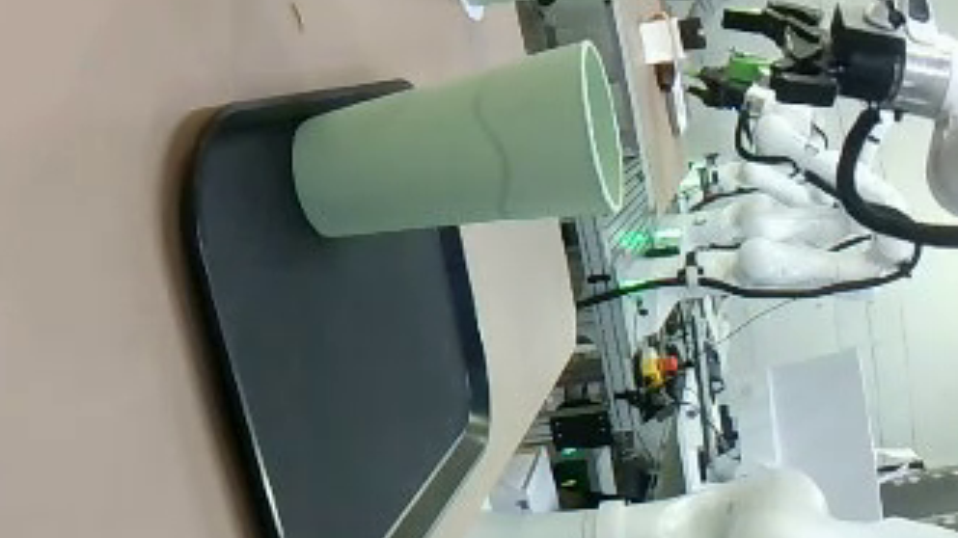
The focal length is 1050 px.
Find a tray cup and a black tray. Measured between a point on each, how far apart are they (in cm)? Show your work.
Tray cup: at (452, 148), depth ≈ 49.5 cm
Black tray: at (331, 415), depth ≈ 53.8 cm
Gap in the image plane ≈ 14.5 cm
Depth gap = 53.8 − 49.5 = 4.3 cm
Straight-line distance = √(gap in the image plane² + depth gap²) = √(14.5² + 4.3²) = 15.1 cm
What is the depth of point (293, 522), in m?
0.483
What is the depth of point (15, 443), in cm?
31.5
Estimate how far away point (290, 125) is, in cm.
53.0
